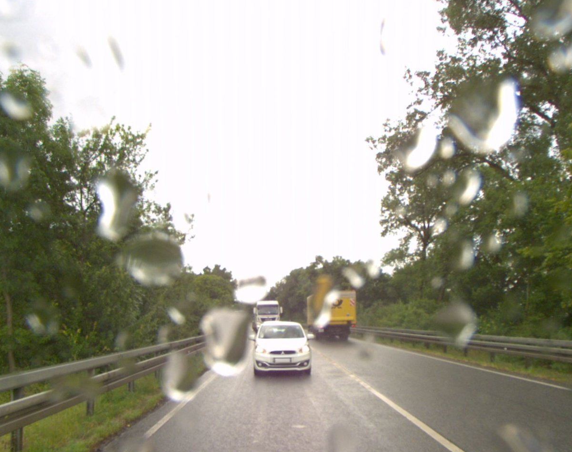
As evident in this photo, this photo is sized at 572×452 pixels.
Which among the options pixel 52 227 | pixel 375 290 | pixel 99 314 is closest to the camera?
pixel 52 227

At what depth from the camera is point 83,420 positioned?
6478mm

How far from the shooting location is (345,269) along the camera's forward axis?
6134cm

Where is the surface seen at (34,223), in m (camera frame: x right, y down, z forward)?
(-6.65, -0.04, 11.54)

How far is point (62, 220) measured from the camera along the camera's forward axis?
12367 mm

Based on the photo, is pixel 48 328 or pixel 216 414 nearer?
pixel 216 414

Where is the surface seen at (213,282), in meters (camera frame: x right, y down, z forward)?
(-11.71, 9.25, 69.63)

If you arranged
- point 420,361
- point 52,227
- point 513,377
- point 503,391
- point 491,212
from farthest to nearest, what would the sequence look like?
point 491,212
point 420,361
point 52,227
point 513,377
point 503,391

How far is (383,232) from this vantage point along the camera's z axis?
49788 mm

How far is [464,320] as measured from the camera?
21548 millimetres

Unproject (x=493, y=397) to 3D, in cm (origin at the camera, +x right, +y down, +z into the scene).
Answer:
(408, 335, 816)

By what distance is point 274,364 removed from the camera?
11.1 metres

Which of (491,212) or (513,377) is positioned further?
(491,212)

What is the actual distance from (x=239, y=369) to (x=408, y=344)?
12.8m

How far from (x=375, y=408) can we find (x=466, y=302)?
16098mm

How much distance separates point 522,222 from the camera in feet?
58.1

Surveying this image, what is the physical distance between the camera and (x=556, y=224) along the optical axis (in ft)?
54.8

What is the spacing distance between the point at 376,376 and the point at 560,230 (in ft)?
33.6

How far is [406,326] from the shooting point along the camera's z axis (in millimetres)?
27142

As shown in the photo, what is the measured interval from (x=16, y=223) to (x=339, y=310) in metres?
19.4

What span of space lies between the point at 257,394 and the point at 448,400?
3.93m

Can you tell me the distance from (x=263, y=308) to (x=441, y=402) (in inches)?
1522

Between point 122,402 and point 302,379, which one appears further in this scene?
point 302,379
